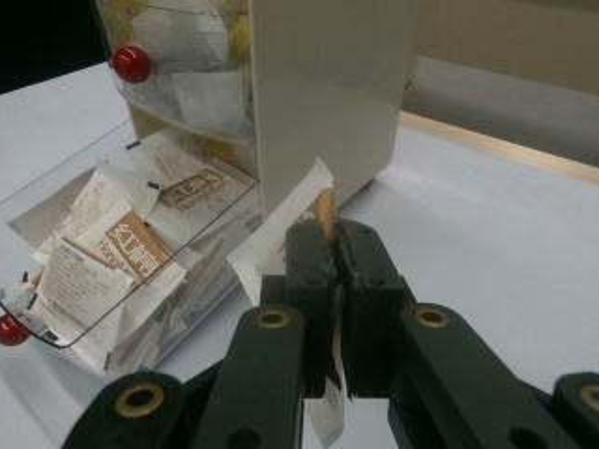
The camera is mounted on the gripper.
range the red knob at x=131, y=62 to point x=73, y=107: 34.5 cm.
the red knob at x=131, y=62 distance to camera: 18.9 cm.
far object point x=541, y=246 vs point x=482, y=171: Point x=482, y=171.
